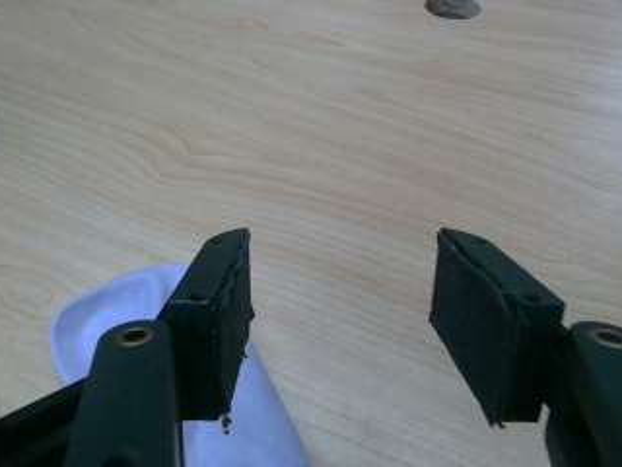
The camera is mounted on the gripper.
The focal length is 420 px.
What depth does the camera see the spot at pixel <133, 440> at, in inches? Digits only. 1.9
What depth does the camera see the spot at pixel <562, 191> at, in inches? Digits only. 9.5
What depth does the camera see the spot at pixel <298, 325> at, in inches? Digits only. 7.6
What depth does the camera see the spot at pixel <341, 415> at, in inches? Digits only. 6.6
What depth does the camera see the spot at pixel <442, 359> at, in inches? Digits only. 7.2
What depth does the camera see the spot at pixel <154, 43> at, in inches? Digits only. 13.8
